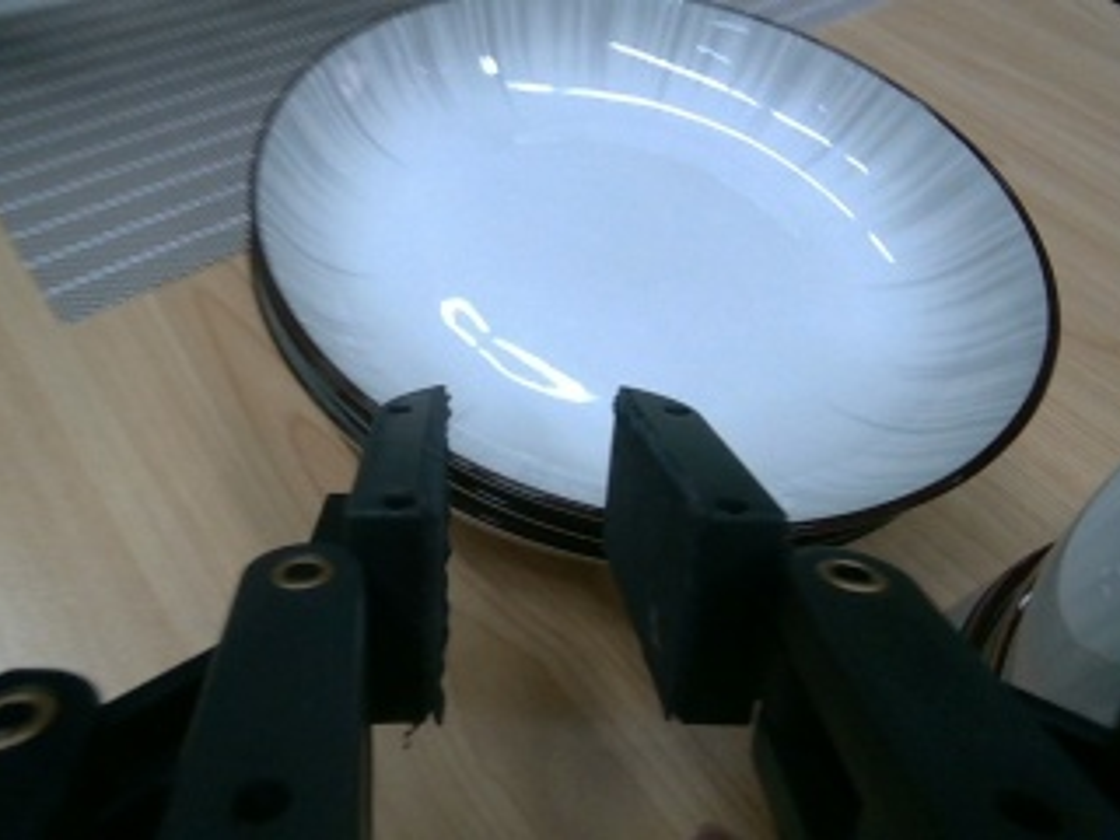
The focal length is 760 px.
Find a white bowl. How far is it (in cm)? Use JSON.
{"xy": [600, 194], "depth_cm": 22.5}
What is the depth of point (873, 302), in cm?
19.9
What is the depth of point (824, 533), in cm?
12.7
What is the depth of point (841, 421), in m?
0.181
